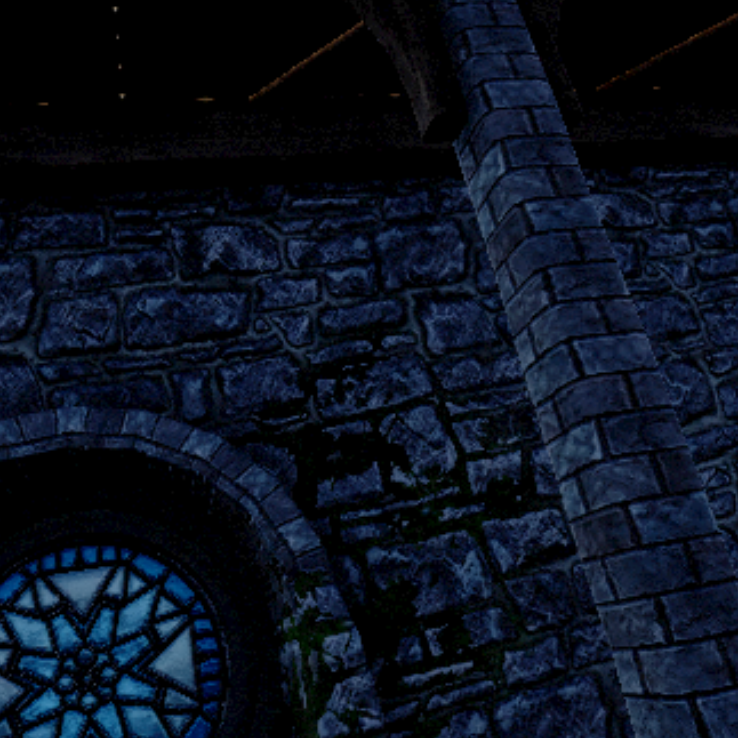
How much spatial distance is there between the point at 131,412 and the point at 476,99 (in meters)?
3.10

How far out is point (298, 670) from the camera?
482 cm

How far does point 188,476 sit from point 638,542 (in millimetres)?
3318

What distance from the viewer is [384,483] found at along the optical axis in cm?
534

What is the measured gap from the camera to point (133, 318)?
5.33 metres

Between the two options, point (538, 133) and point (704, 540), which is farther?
point (538, 133)

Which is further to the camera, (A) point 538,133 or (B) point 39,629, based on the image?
(B) point 39,629

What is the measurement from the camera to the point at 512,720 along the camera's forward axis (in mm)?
4922

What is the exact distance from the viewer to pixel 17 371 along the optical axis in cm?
495

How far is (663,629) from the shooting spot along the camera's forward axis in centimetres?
247

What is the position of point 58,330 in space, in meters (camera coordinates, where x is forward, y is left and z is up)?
(5.15, 2.29, 0.28)

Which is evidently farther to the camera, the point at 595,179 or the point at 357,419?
the point at 595,179

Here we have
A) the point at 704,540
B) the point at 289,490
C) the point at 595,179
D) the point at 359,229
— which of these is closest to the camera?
the point at 704,540

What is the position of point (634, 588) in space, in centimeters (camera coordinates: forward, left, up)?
(255, -87, -73)

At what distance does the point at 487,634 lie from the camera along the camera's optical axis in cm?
510

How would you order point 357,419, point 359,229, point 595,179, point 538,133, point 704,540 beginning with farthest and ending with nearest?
1. point 595,179
2. point 359,229
3. point 357,419
4. point 538,133
5. point 704,540

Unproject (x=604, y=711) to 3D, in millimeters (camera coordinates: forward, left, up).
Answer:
(5104, -1545, -2299)

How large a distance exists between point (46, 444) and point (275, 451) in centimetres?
157

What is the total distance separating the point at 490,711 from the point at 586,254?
3320mm

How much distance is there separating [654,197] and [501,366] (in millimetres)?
2499

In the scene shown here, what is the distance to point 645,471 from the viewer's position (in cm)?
265

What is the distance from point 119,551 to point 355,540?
203cm

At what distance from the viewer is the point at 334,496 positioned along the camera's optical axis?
5.20 m
